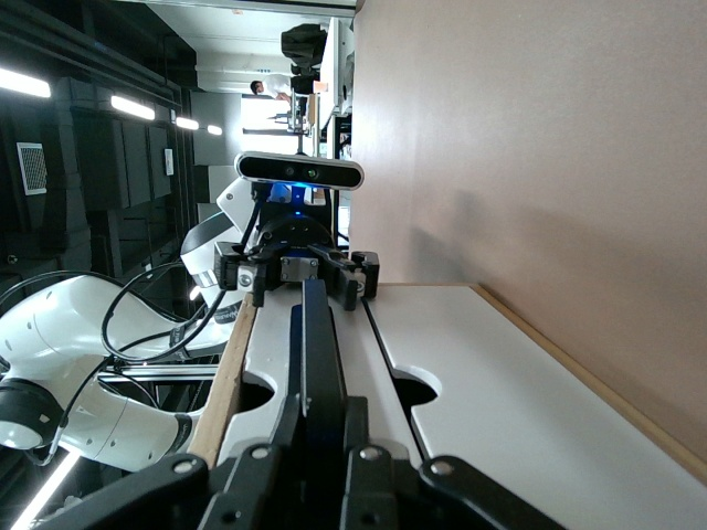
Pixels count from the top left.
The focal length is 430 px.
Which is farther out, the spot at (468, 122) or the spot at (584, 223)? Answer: the spot at (468, 122)
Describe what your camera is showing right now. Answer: In a sideways view of an indoor room, a black gripper is in front of white panels with curved cutouts, with a white robot arm carrying a camera bar behind them.
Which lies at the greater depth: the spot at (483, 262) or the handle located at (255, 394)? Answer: the spot at (483, 262)
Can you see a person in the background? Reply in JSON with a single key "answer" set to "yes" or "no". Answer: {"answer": "yes"}
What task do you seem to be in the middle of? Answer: Possibly opening or closing a drawer
